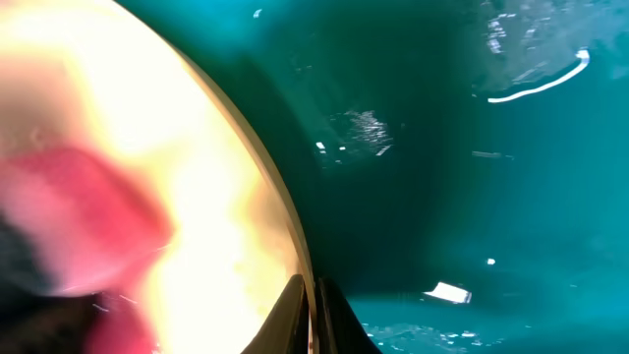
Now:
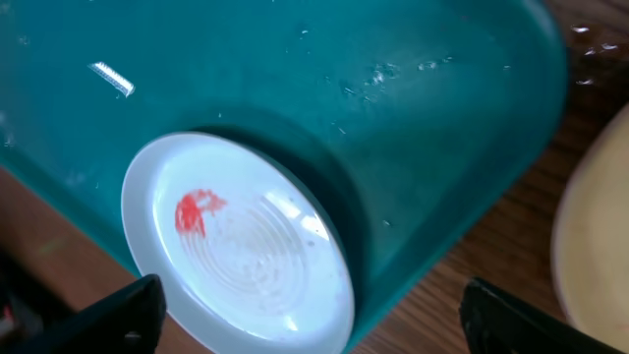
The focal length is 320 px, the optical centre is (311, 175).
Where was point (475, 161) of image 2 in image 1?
out of view
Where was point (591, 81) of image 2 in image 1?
out of view
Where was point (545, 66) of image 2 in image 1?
out of view
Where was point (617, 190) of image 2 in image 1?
out of view
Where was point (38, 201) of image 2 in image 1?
out of view
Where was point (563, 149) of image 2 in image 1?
out of view
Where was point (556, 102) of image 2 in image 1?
out of view
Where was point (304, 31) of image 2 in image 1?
out of view
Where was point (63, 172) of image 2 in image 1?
out of view
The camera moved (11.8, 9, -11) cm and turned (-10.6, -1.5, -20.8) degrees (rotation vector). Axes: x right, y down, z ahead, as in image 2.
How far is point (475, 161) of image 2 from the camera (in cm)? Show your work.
Same point in image 1: out of view, so can't triangulate
Depth by eye ≈ 14.3 cm
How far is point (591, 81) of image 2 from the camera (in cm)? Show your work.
Same point in image 1: out of view, so can't triangulate
Depth by eye ≈ 11.7 cm
